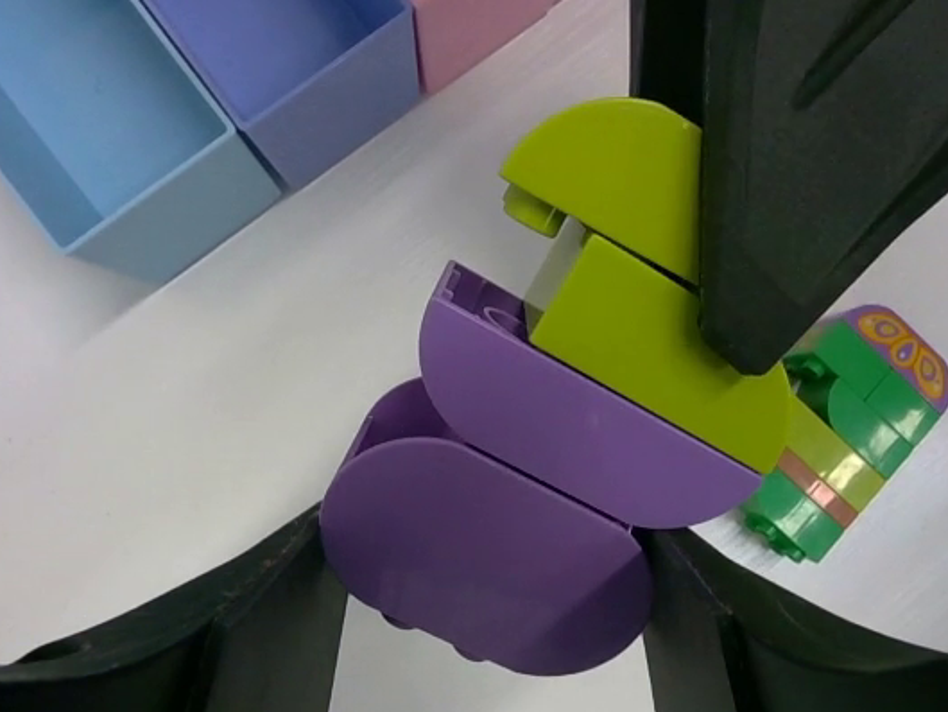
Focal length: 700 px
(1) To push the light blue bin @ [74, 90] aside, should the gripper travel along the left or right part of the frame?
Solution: left
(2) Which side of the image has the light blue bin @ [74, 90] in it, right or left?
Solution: left
